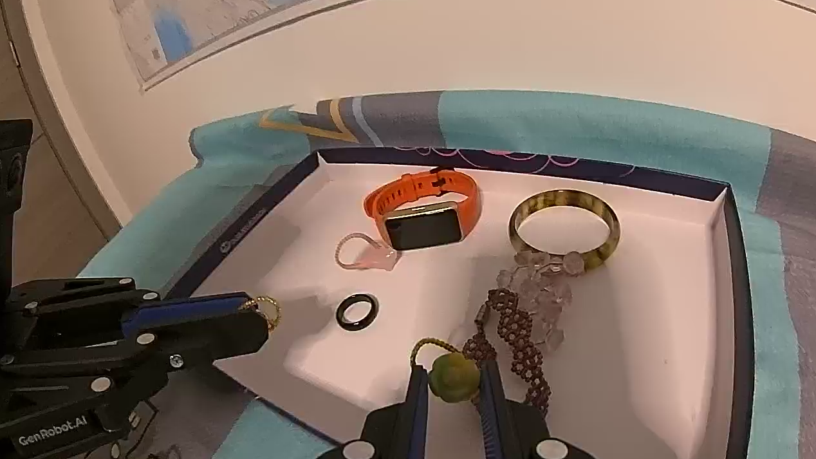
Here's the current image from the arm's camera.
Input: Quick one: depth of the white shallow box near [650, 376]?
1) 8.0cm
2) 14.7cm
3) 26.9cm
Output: 2) 14.7cm
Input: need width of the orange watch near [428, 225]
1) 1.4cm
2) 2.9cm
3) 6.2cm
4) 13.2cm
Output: 3) 6.2cm
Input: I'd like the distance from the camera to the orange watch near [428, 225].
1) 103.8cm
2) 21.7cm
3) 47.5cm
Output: 2) 21.7cm
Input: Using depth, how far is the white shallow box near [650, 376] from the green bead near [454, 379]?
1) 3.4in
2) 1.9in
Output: 1) 3.4in
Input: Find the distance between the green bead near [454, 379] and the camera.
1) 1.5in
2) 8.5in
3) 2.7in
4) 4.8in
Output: 4) 4.8in
